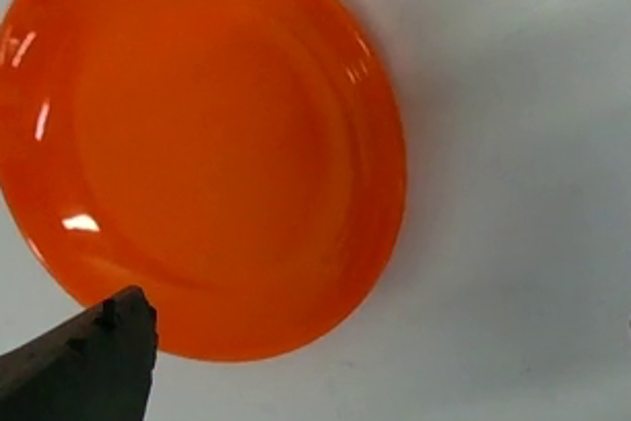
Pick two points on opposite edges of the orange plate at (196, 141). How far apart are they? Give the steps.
Actual span ≈ 14.7 cm
Opposite edges: (2, 24), (390, 247)
Apparent span = √((390 - 2)² + (247 - 24)²) = 448 px
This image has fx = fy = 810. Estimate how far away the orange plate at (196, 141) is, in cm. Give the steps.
Distance = focal length × actual span / apparent span = 810 × 14.7 / 448 = 26.6 cm
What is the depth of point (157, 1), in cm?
25.6
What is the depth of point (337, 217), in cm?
26.3
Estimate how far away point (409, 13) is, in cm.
24.5
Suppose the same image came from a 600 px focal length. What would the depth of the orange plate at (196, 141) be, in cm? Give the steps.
Distance = focal length × actual span / apparent span = 600 × 14.7 / 448 = 19.7 cm
